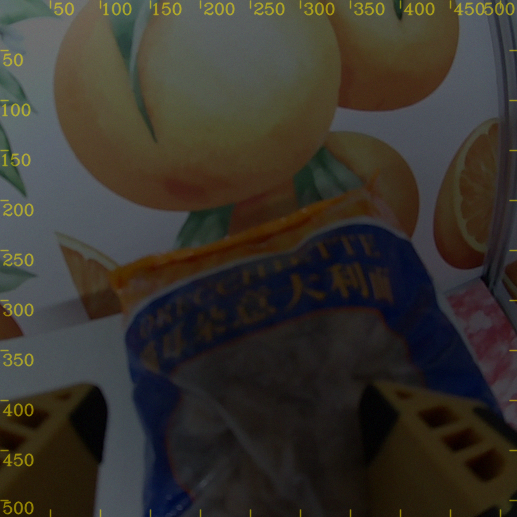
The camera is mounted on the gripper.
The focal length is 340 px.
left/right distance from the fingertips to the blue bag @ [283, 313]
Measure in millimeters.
17 millimeters to the right
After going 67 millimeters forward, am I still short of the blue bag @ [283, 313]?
no
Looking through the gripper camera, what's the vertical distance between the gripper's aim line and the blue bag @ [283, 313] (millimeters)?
5 millimeters up
